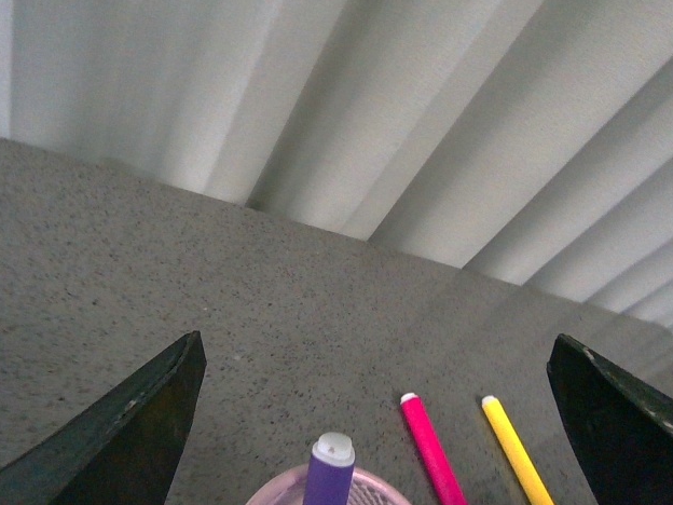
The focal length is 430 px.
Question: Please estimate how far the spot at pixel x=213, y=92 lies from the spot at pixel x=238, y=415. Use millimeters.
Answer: approximately 265 millimeters

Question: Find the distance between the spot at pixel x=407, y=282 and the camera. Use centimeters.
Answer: approximately 51.2 centimeters

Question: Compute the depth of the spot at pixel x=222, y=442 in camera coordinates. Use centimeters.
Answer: approximately 25.3 centimeters

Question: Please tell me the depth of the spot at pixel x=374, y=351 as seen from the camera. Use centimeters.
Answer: approximately 39.1 centimeters

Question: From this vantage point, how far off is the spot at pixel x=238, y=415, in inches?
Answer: approximately 10.7 inches

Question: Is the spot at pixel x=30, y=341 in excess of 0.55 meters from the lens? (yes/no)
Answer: no

